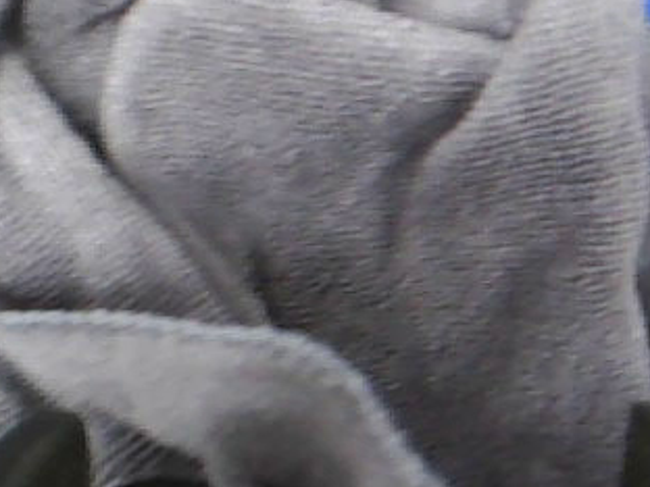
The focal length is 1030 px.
Q1. camera to pixel x=334, y=67 distance pls
Tell me briefly.
A1. Around 15.3 centimeters.

Q2. please estimate depth for pixel x=457, y=454
Tell me briefly.
A2. Looks like 16.6 centimeters.

Q3. Please compute the straight-line distance between pixel x=576, y=427 and pixel x=455, y=408. Tell me briefly.
A3. Looks like 1.9 centimeters.

Q4. Estimate how far from the lens pixel x=369, y=481 is. Answer in a sentence.
A4. Pixel x=369, y=481 sits about 10.5 centimeters away.

Q5. I want to know how far pixel x=576, y=427 is from the camera. Tell me briefly.
A5. 15.6 centimeters or so.

Q6. I'd like to know how much farther pixel x=455, y=408 is than pixel x=176, y=394 from where the camera is. Answer in a sentence.
A6. Pixel x=455, y=408 is 3.3 centimeters farther back.

Q7. what is distance of pixel x=532, y=331 to the camera
Tell me briefly.
A7. Approximately 15.5 centimeters.

Q8. Now find how far pixel x=457, y=454 is from pixel x=176, y=394. Tell me briefly.
A8. About 5.5 centimeters apart.

